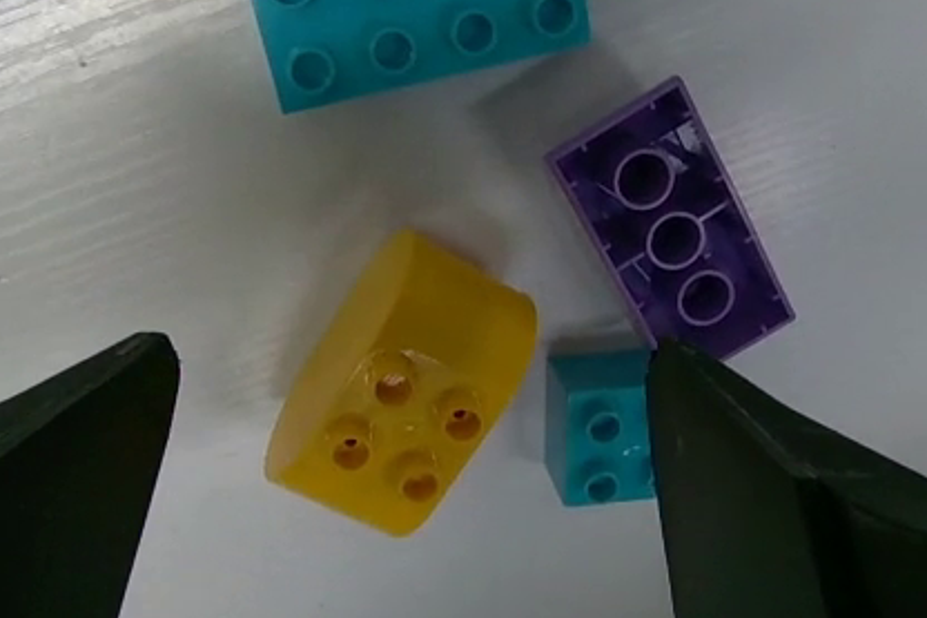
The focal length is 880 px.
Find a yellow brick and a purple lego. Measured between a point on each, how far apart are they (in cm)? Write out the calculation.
Yellow brick: at (415, 369), depth ~ 17.1 cm
Purple lego: at (647, 186), depth ~ 18.6 cm
Difference in the image plane ~ 6.1 cm
Depth difference = 18.6 - 17.1 = 1.5 cm
Total distance = sqrt(difference in the image plane**2 + depth difference**2) = sqrt(6.1**2 + 1.5**2) = 6.3 cm
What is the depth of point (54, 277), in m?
0.195
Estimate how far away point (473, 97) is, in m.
0.194
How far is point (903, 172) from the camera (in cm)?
21.3
